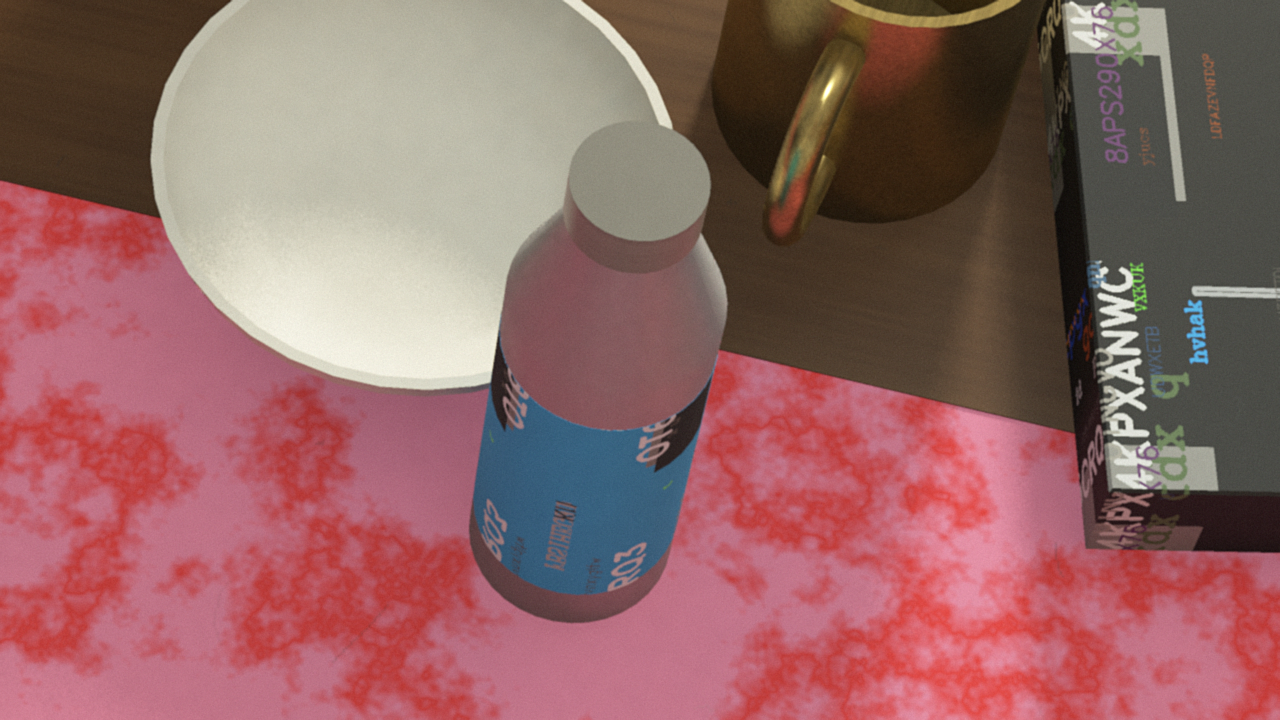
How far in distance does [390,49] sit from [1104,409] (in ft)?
0.67

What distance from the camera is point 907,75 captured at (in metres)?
1.05

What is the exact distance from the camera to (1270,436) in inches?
41.54

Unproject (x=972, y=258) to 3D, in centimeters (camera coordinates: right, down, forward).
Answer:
(8.4, -2.6, 110.8)

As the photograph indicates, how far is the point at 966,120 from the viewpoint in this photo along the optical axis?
108.0 centimetres

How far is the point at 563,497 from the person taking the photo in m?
0.99

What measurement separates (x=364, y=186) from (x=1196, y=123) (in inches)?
8.22

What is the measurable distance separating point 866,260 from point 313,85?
0.15m

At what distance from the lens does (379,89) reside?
1.11 m

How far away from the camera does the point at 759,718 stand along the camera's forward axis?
1037mm

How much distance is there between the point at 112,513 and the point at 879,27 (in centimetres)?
21.6

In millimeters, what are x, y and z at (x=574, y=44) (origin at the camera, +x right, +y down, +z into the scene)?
(-16, -79, 1098)

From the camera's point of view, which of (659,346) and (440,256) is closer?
(659,346)

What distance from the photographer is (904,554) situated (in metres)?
1.06

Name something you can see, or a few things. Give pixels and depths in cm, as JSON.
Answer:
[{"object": "bowl", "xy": [380, 171], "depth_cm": 109.7}]

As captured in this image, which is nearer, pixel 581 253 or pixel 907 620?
pixel 581 253

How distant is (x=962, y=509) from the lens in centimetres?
107.2
